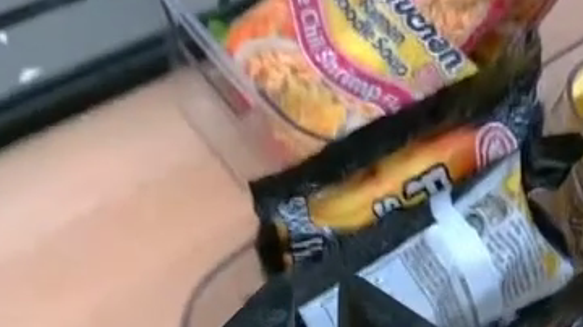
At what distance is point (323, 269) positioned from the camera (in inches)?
5.90

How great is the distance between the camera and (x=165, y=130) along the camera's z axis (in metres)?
0.314

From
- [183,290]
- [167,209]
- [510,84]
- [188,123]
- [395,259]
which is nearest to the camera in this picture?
[395,259]

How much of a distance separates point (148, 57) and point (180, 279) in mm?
141

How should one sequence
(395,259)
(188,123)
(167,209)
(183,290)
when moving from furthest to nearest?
(188,123) > (167,209) > (183,290) > (395,259)

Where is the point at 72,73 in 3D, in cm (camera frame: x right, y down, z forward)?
(-12.8, -5.2, 30.6)

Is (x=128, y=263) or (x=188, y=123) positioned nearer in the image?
(x=128, y=263)

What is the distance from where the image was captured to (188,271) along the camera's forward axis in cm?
26.6

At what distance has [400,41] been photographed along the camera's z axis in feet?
0.920

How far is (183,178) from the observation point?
0.297 m

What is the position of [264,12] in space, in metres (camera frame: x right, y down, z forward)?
(-0.015, -0.084, 0.303)

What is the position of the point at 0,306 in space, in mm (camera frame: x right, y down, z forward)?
(-142, 70, 244)

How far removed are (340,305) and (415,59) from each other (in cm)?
20.0

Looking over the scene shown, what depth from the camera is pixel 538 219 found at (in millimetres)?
181

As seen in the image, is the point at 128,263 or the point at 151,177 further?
the point at 151,177

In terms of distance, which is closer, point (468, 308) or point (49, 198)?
point (468, 308)

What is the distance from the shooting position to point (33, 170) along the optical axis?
11.38 inches

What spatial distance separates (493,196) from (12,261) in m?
0.229

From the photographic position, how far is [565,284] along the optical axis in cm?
18.0

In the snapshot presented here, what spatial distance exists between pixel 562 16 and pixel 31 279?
40.6 centimetres

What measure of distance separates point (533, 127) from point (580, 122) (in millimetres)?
49

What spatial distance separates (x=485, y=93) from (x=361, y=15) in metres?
0.126

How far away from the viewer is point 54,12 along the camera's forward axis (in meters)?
0.336
